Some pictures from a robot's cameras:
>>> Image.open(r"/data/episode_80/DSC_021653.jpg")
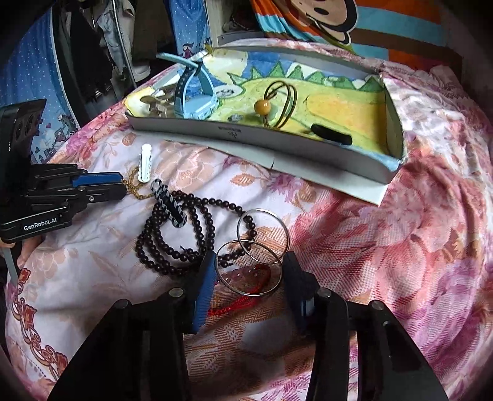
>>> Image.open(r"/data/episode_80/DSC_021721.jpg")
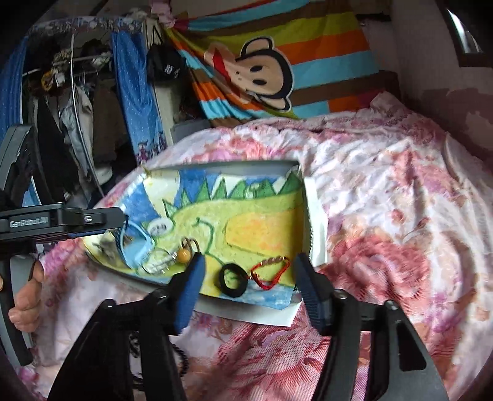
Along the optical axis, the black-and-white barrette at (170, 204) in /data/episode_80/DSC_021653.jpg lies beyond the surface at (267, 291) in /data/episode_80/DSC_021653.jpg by 0.05 metres.
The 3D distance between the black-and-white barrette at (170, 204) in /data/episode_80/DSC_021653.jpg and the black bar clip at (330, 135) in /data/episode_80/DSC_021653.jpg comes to 0.15 metres.
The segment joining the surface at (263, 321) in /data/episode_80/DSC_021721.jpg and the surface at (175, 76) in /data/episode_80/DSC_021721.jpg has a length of 1.52 metres.
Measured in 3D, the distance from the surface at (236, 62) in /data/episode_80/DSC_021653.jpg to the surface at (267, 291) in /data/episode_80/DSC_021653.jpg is 0.39 metres.
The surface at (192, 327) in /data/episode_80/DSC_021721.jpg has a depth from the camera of 0.17 metres.
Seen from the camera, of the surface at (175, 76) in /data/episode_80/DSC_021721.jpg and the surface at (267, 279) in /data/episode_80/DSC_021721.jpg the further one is the surface at (175, 76) in /data/episode_80/DSC_021721.jpg.
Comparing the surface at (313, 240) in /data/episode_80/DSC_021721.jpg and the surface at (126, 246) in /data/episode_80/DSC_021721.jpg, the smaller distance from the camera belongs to the surface at (313, 240) in /data/episode_80/DSC_021721.jpg.
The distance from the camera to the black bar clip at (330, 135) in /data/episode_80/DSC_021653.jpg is 0.14 metres.
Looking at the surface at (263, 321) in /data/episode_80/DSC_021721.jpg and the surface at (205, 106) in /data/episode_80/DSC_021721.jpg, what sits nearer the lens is the surface at (263, 321) in /data/episode_80/DSC_021721.jpg.
